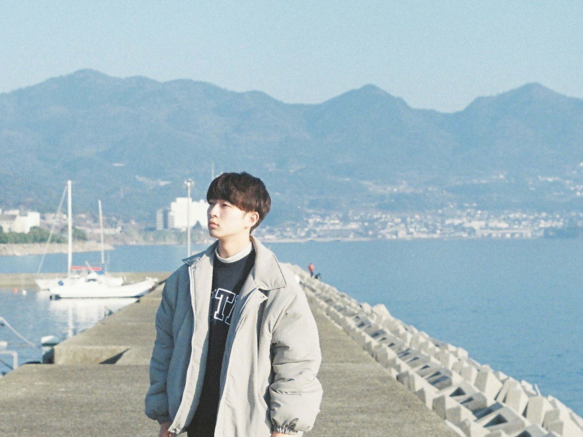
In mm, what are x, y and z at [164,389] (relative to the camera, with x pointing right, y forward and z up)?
(-410, 3780, -554)

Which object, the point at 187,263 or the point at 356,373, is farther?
the point at 356,373

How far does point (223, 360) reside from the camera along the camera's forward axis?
3586 millimetres

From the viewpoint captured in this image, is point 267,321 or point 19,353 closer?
point 267,321

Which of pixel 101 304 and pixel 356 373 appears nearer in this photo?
pixel 356 373

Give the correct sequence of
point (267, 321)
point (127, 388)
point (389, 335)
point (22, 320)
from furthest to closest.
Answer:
point (22, 320) → point (389, 335) → point (127, 388) → point (267, 321)

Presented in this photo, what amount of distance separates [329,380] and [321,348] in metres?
3.74

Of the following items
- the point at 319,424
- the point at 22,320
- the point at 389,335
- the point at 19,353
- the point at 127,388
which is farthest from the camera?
the point at 22,320

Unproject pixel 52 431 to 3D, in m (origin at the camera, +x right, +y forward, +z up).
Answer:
(-1.61, 7.85, -1.43)

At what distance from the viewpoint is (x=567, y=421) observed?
10742 millimetres

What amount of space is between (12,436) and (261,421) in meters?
4.50

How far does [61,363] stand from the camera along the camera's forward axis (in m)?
12.7

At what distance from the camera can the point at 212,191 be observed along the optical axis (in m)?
3.63

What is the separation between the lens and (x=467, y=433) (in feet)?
28.0

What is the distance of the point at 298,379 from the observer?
11.8ft

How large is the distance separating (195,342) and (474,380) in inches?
416

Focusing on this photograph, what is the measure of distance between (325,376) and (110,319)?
7.93 m

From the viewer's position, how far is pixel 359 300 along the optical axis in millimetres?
62770

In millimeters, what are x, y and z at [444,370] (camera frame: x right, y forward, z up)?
(1709, 13192, -1699)

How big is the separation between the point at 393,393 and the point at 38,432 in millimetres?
3153

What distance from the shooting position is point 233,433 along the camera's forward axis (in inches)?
142

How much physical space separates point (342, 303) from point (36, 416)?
71.9ft

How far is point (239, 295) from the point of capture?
359 cm
